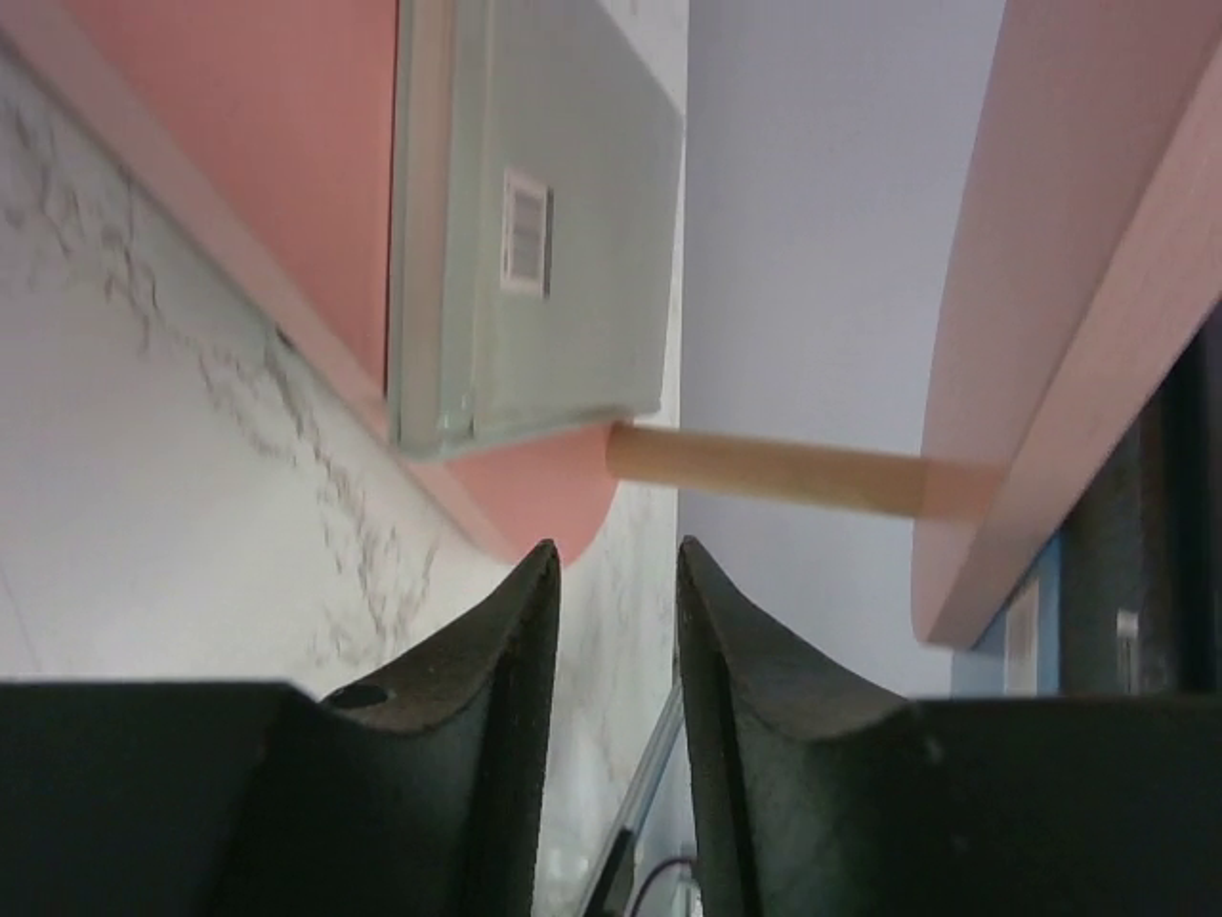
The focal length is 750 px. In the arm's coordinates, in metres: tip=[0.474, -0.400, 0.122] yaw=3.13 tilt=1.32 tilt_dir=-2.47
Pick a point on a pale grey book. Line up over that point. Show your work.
Pale grey book: pixel (537, 132)
Where the gripper would land: (204, 510)
Offset right in the image: about 0.086 m
Offset up in the image: about 0.098 m
Image right, in the arm's axes = (cos(yaw), sin(yaw)) = (cos(3.13), sin(3.13)) = (-1.000, 0.012)
Image up, in the arm's axes = (-sin(yaw), cos(yaw)) = (-0.012, -1.000)
Move = offset right * image right + offset up * image up = 0.086 * (-1.000, 0.012) + 0.098 * (-0.012, -1.000) = (-0.087, -0.097) m
Goal = tip + move = (0.474, -0.400) + (-0.087, -0.097) = (0.387, -0.497) m
Distance to move = sqrt((-0.087)^2 + (-0.097)^2) = 0.130 m
Lined up before the move (within 0.02 m)? 0.130 >= 0.02, so no
